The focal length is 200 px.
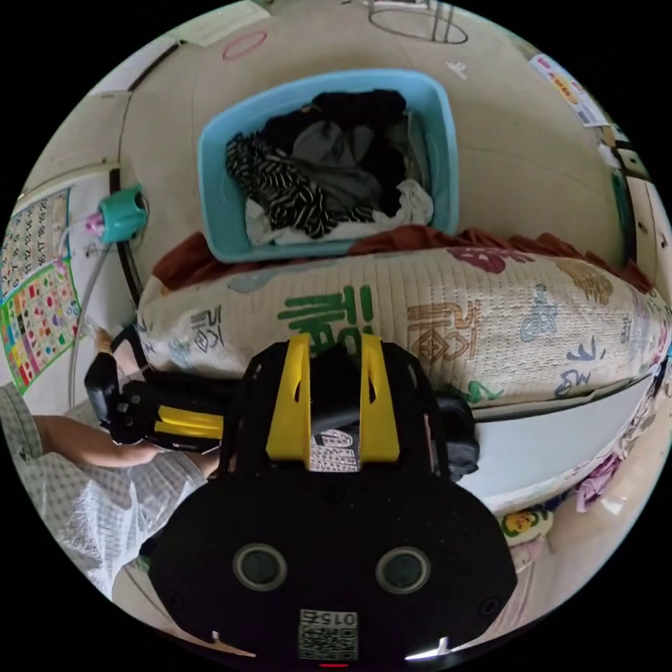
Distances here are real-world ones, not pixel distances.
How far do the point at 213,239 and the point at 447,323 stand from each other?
0.42 metres

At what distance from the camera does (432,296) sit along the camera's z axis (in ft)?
0.48

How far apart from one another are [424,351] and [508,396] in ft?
0.40

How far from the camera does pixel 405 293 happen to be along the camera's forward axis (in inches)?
5.97

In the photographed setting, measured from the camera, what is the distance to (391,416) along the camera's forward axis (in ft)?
0.23

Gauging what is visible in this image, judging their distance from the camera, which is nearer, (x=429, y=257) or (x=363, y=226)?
(x=429, y=257)

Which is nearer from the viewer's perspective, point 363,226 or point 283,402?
point 283,402

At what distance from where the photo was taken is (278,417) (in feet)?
0.23

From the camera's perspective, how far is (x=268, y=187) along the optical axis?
31.5 centimetres

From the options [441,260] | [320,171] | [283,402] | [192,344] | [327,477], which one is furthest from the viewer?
[320,171]

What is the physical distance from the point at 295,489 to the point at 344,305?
138 millimetres

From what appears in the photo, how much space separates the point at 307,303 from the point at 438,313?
0.368 ft

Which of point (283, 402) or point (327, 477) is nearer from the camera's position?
point (327, 477)

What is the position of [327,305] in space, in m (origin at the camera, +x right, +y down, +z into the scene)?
(-0.007, -0.029, 0.165)

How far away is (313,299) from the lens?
6.64 inches

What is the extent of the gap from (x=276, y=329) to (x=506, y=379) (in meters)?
0.23

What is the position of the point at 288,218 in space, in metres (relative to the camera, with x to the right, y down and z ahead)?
(-0.087, -0.226, 0.319)

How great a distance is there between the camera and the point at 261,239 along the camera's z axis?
36.1 centimetres

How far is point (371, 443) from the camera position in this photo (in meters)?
0.06

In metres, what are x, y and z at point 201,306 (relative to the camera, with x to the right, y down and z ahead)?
(-0.167, -0.042, 0.210)

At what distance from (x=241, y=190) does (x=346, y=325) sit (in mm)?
459

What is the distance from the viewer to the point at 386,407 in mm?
73

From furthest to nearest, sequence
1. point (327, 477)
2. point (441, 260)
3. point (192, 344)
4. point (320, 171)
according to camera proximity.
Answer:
point (320, 171)
point (192, 344)
point (441, 260)
point (327, 477)
